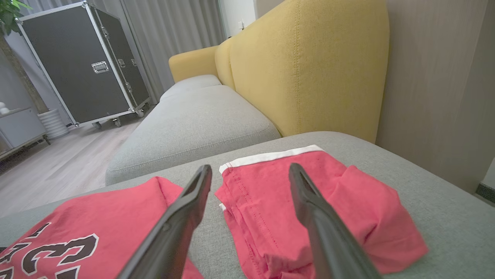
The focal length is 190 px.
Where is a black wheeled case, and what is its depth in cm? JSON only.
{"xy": [77, 61], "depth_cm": 196.3}
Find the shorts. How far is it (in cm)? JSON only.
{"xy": [276, 209], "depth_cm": 19.6}
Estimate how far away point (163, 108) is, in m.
1.029
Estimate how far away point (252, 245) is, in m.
0.175
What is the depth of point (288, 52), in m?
0.494
